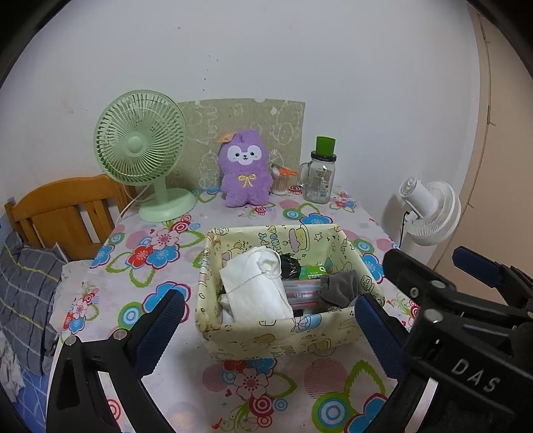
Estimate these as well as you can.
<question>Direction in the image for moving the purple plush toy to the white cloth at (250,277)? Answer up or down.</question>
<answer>Down</answer>
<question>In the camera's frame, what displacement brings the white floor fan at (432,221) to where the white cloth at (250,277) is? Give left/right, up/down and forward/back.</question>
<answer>631 millimetres left, 86 millimetres down, 385 millimetres back</answer>
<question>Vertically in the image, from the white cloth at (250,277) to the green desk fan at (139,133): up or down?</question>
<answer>Up</answer>
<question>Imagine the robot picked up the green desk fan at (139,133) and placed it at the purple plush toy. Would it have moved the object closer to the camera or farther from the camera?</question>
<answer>Farther</answer>
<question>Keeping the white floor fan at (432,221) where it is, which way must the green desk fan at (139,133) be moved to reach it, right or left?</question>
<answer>Right</answer>
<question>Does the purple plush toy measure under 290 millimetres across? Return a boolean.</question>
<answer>True</answer>
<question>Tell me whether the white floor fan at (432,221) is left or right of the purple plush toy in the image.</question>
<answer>Right</answer>
